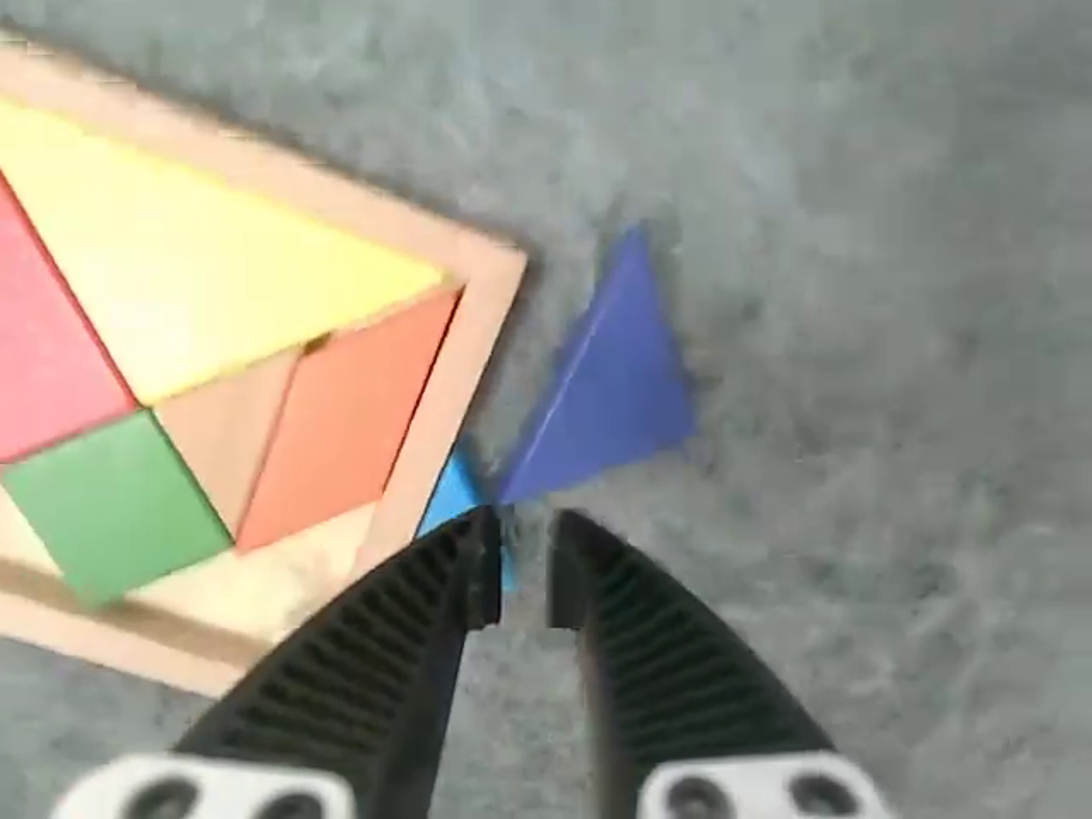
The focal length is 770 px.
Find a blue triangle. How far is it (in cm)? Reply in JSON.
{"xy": [606, 384], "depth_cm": 17.5}
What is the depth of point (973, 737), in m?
0.213
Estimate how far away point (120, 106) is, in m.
0.153
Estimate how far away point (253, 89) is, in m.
0.159
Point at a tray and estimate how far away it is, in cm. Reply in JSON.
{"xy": [475, 342], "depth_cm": 16.8}
